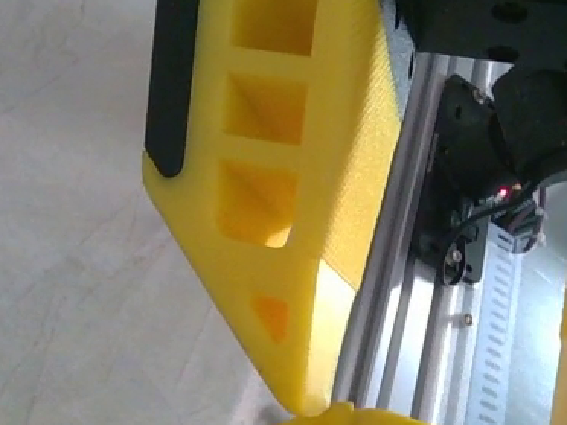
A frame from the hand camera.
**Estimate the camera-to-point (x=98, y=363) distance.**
Approximately 33.5 centimeters

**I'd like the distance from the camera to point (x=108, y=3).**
Approximately 41.3 centimeters

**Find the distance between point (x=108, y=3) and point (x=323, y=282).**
Approximately 38.6 centimeters

